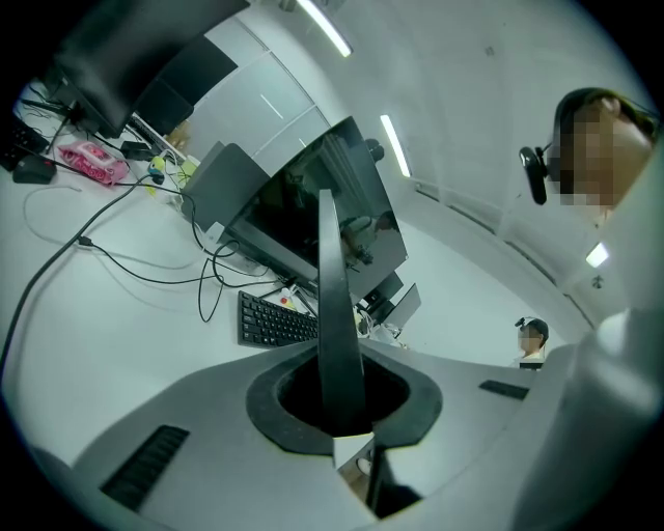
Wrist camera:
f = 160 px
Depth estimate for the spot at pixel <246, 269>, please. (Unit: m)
0.436 m.
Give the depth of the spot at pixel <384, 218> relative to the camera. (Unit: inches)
18.0 in.
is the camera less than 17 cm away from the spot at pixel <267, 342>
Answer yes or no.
No.
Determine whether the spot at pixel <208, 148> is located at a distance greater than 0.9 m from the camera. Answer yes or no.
Yes.
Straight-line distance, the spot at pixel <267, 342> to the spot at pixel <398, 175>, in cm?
395.5 cm.
